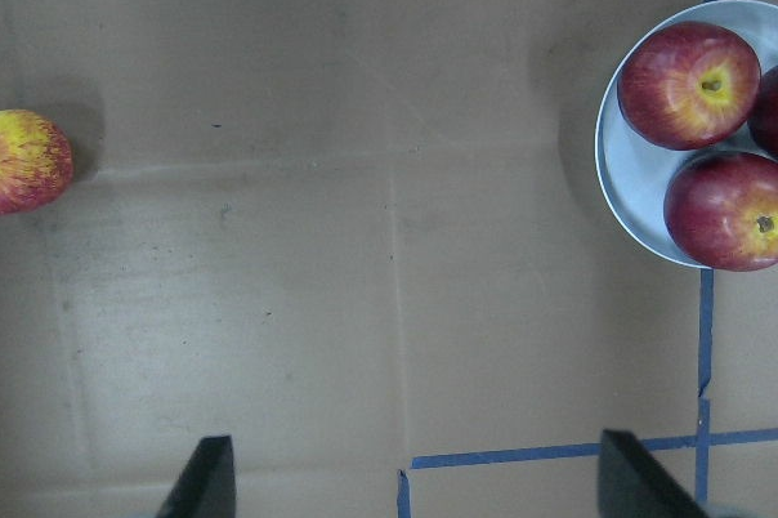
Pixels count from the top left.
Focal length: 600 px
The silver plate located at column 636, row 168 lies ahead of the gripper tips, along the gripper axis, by 28 cm.
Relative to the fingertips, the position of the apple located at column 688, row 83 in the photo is higher.
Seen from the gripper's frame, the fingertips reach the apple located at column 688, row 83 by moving 18 cm right, 12 cm up and 21 cm forward.
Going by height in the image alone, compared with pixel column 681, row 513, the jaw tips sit higher.
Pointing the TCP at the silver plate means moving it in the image up.
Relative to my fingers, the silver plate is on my right.
